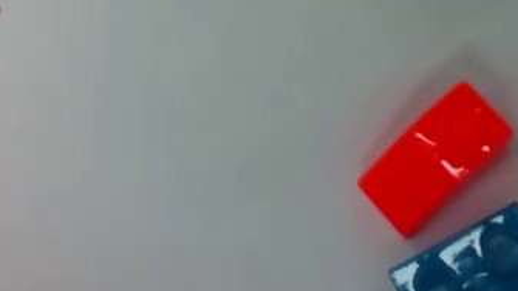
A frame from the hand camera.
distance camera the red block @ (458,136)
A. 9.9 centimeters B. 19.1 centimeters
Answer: B.
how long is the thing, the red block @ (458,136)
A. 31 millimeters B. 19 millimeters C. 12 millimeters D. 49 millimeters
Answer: A.
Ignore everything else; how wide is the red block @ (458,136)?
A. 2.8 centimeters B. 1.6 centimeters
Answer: B.
